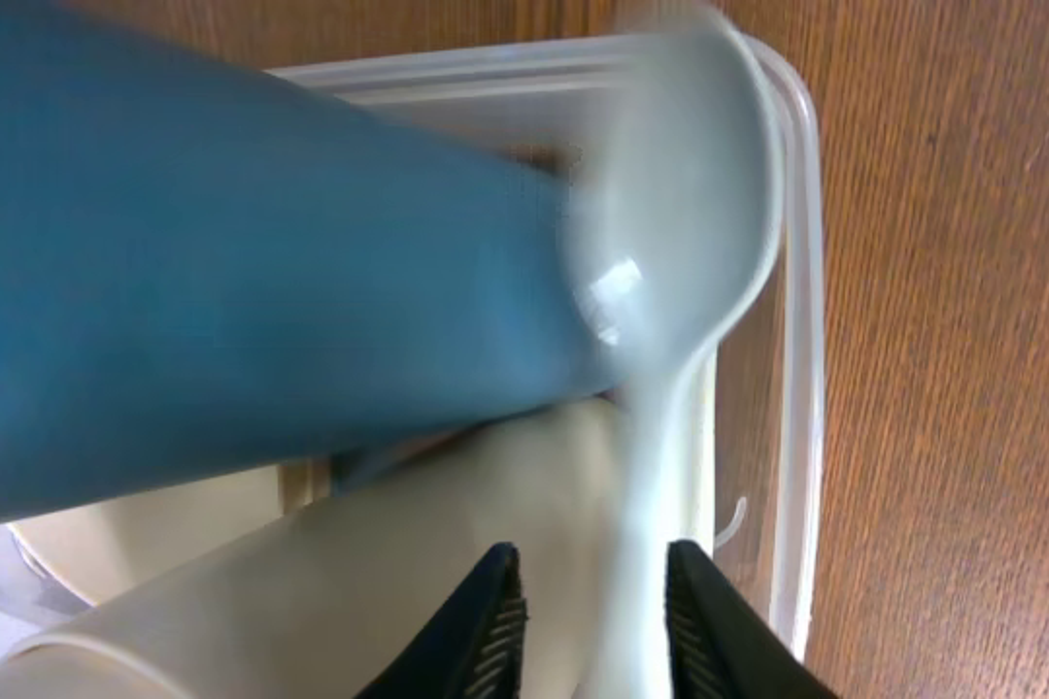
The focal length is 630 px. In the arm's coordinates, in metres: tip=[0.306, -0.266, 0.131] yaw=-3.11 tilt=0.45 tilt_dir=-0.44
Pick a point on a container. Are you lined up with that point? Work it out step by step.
Container: at (502, 96)
Spot straight below the gripper: (755, 356)
Offset right in the picture ≈ -0.094 m
Offset up in the picture ≈ 0.087 m
Picture right, in the arm's axes = (cos(yaw), sin(yaw)) = (cos(-3.11), sin(-3.11)) = (-1.000, -0.032)
Picture up, in the arm's axes = (-sin(yaw), cos(yaw)) = (0.032, -1.000)
Move = offset right * picture right + offset up * picture up = -0.094 * (-1.000, -0.032) + 0.087 * (0.032, -1.000) = (0.097, -0.084) m
Goal = tip + move = (0.306, -0.266) + (0.097, -0.084) = (0.403, -0.350) m
Distance to move = sqrt(0.097^2 + (-0.084)^2) = 0.128 m
Lined up (within 0.02 m)? 0.128 >= 0.02, so no
